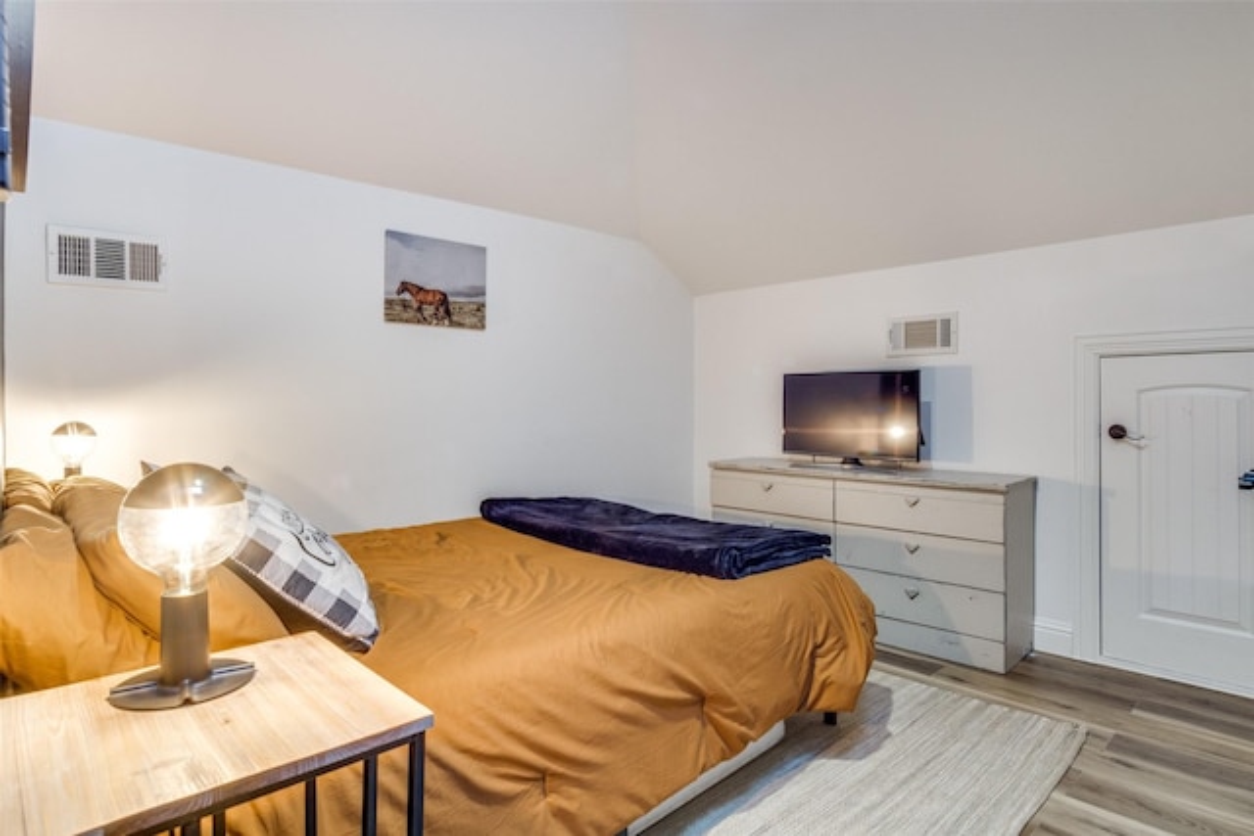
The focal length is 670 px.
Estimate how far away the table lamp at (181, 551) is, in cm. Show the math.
Opposite edges: (181, 463), (181, 706)
True size ≈ 38.0 cm
Apparent size = 706 - 463 = 243 px
Distance = focal length * true size / apparent size = 670 * 38.0 / 243 = 104.8 cm
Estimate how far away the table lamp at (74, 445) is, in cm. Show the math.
Opposite edges: (73, 420), (73, 476)
True size ≈ 19.5 cm
Apparent size = 476 - 420 = 56 px
Distance = focal length * true size / apparent size = 670 * 19.5 / 56 = 233.3 cm
